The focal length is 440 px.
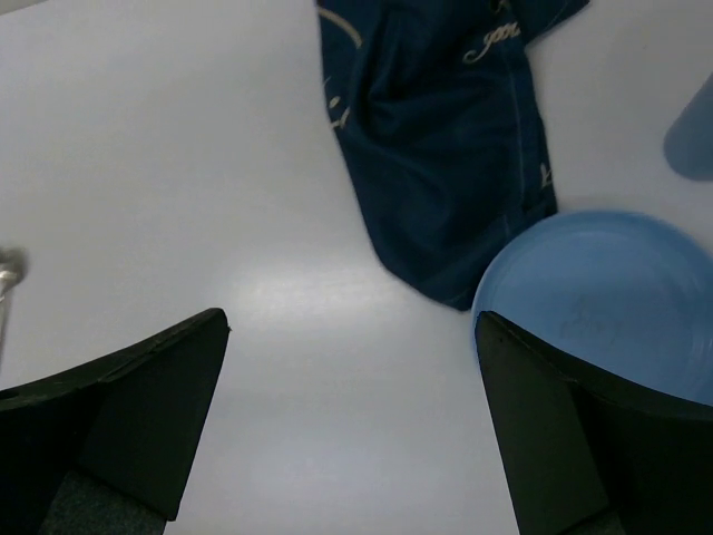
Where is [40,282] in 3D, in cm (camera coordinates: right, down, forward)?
(-41.3, 2.3, 54.8)

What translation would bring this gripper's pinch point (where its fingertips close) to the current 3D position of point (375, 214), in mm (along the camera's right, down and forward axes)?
(15, -66, 265)

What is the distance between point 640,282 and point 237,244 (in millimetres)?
385

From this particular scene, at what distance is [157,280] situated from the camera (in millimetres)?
498

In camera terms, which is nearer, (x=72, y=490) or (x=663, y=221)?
(x=72, y=490)

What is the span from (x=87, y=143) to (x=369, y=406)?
0.466 m

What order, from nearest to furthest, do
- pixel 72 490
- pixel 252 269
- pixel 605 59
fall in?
pixel 72 490
pixel 605 59
pixel 252 269

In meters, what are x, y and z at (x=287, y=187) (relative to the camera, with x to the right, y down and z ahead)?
(-0.082, -0.080, 0.458)

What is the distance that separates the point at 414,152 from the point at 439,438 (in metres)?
0.265

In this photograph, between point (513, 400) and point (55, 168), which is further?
point (55, 168)

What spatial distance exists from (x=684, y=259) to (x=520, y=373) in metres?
0.324

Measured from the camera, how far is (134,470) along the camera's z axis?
0.093 meters

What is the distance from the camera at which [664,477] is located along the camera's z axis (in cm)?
5.6

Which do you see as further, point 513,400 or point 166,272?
point 166,272

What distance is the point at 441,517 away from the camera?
15.86 inches

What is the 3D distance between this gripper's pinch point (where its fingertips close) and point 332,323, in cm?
29.4

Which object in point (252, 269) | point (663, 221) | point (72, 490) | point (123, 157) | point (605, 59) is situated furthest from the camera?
point (123, 157)

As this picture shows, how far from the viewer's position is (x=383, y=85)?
0.374 m

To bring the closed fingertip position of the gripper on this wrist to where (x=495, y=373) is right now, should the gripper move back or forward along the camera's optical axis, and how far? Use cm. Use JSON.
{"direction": "back", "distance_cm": 2.1}

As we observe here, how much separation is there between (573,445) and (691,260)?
34.4 centimetres

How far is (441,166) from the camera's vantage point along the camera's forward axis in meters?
0.389

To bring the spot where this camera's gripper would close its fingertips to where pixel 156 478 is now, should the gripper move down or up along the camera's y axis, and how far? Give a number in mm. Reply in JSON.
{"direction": "down", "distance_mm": 31}

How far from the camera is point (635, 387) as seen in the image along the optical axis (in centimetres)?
8.1

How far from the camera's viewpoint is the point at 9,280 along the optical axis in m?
0.553

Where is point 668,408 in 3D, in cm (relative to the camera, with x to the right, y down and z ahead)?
(4.8, 2.3, 6.9)

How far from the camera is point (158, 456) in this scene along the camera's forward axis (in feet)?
0.339

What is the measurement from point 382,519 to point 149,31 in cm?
60.0
